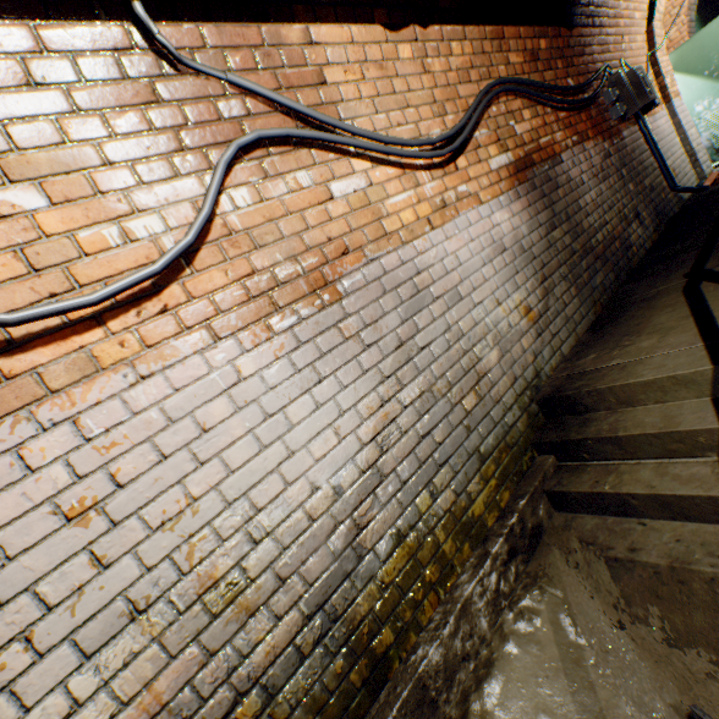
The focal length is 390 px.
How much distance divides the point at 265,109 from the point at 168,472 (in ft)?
5.51

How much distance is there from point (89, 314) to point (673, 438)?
8.38 feet

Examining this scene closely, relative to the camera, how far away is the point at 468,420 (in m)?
2.25

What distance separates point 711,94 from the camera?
7.02 metres

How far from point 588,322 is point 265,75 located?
9.67 ft

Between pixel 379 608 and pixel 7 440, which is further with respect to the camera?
pixel 379 608

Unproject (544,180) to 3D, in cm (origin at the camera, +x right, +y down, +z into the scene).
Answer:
(161, -155, 344)

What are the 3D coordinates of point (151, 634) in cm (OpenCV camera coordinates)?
(-67, 88, 123)

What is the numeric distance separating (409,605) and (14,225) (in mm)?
2101

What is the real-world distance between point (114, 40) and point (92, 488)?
63.6 inches

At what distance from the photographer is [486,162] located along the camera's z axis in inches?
117

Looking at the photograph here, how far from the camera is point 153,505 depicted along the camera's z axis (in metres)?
1.32

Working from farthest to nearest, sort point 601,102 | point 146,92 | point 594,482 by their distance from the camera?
point 601,102 > point 594,482 > point 146,92

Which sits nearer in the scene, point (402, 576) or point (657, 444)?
point (402, 576)

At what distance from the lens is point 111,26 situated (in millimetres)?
1465

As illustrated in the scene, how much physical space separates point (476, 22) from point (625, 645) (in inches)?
159

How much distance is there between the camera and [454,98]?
2845mm

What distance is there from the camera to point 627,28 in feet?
17.9

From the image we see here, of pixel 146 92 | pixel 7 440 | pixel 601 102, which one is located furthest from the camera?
pixel 601 102

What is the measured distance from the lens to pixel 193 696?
125 centimetres

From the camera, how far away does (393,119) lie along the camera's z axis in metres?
2.42

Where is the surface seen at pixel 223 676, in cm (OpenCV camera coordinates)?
(-46, 108, 131)

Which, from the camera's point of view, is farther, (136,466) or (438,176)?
(438,176)
